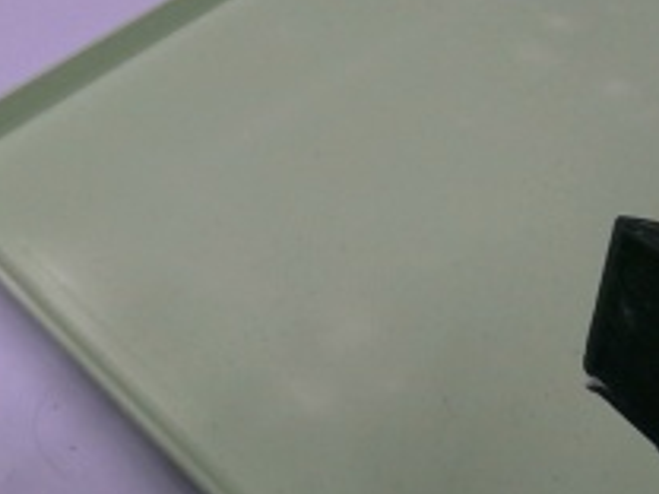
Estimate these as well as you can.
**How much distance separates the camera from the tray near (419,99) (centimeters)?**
roughly 25.8 centimeters

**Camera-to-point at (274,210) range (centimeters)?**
roughly 22.1 centimeters

